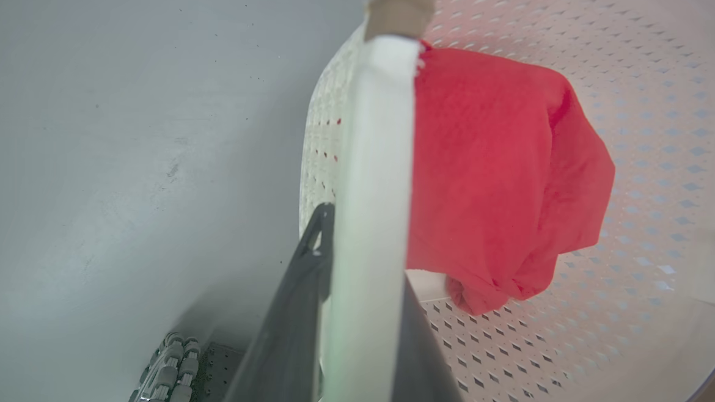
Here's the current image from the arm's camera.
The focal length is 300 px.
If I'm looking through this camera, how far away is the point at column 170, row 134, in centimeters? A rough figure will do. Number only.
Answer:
21
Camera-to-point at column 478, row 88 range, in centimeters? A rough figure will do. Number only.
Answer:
18
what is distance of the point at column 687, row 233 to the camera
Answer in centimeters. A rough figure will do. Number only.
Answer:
23
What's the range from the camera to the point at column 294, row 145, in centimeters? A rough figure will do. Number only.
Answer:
24
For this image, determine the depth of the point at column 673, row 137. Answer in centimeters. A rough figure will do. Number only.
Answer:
24
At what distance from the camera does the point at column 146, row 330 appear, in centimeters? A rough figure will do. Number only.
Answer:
24
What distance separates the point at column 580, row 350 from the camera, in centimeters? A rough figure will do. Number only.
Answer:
24
